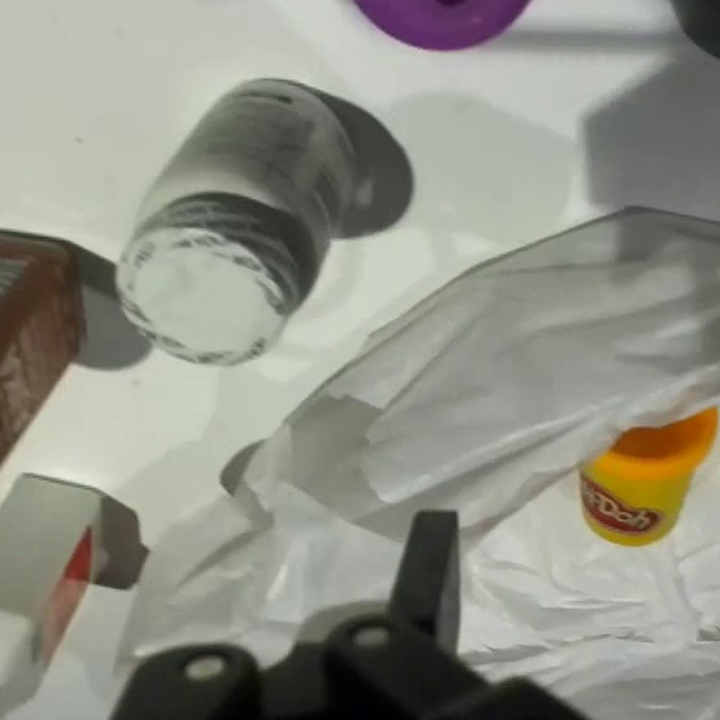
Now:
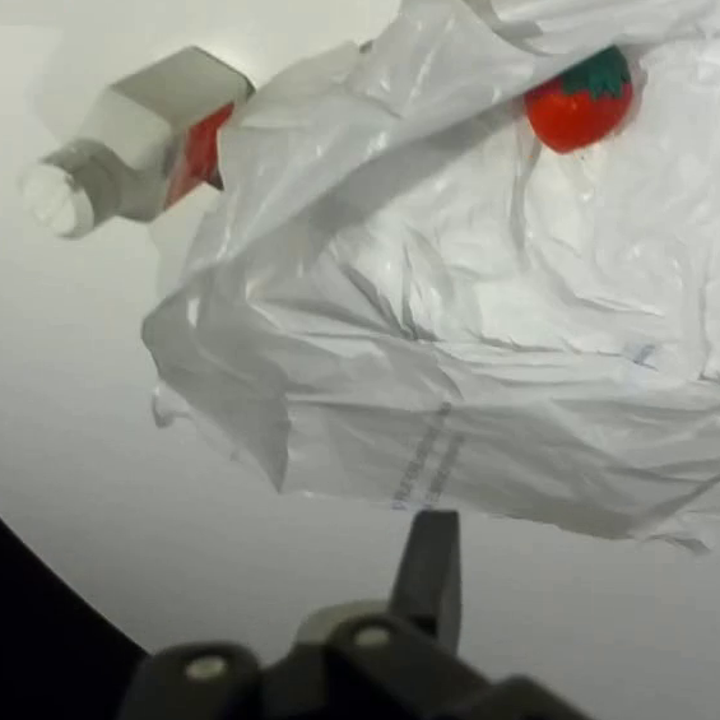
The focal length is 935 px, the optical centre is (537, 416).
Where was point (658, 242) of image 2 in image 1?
[613, 538]
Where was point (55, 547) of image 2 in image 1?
out of view
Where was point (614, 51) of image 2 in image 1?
hidden
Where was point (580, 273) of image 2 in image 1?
[536, 580]
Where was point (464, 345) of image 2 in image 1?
hidden
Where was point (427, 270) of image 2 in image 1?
hidden
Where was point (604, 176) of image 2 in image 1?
[537, 494]
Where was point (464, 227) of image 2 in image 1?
hidden
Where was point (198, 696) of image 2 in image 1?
on the gripper
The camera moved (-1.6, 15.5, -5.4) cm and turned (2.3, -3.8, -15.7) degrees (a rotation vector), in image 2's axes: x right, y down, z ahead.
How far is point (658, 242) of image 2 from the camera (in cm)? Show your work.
Same point in image 1: (613, 538)
Lens distortion: small
With the camera's turn undone = (613, 538) rotated by (-2.3, 3.8, 15.7) degrees = (634, 602)
Disparity in y = 602 - 242 = 360 px
Pixels from centre = 602 - 416 = 186 px
Depth = (focal length × move down - pixels from centre × move ahead) / disparity = (935 × 15.5 - 186 × (-5.4)) / 360 = (14492.5 - (-1004.4)) / 360 = 15496.9 / 360 = 43.0 cm
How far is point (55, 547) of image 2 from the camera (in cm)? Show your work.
Same point in image 1: out of view, so can't triangulate
Depth by eye ≈ 71.2 cm
